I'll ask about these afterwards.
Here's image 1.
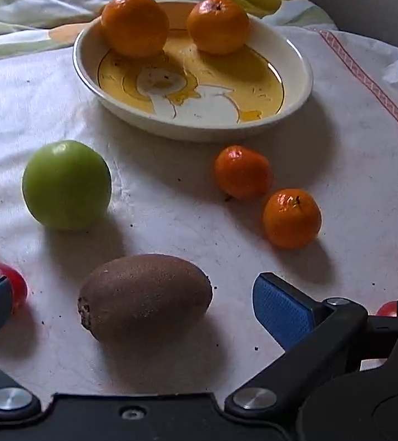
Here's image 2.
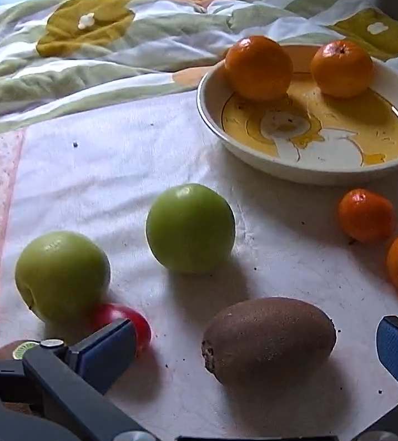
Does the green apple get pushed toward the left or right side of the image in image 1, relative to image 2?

left

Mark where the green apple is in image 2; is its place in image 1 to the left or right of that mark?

left

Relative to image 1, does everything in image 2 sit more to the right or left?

right

